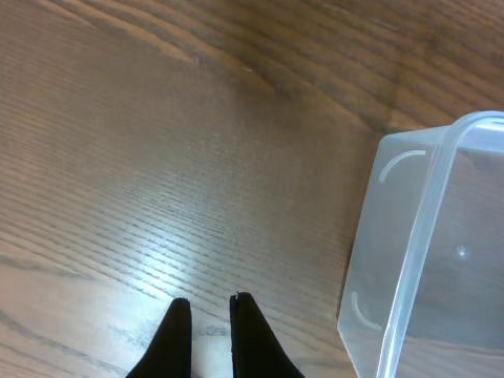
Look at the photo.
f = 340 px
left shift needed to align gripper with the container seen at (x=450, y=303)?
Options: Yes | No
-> No
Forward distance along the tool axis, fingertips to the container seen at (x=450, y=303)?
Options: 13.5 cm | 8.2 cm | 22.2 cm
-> 13.5 cm
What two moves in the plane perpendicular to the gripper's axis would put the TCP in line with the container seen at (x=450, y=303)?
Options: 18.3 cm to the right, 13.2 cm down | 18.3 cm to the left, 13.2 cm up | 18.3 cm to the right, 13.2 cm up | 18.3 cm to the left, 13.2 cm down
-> 18.3 cm to the right, 13.2 cm down
